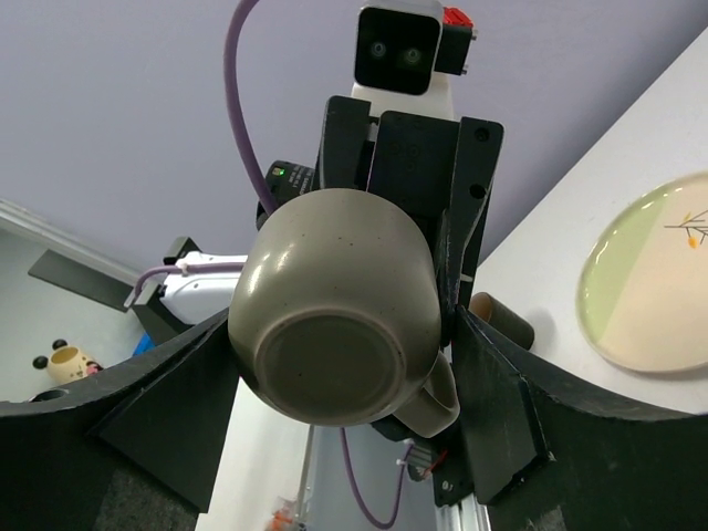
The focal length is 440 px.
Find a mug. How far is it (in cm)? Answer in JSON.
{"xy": [335, 309], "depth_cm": 10.9}
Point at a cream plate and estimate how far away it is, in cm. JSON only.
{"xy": [643, 290], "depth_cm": 43.2}
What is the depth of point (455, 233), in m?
0.170
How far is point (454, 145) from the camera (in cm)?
20.4
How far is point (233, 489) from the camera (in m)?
2.394
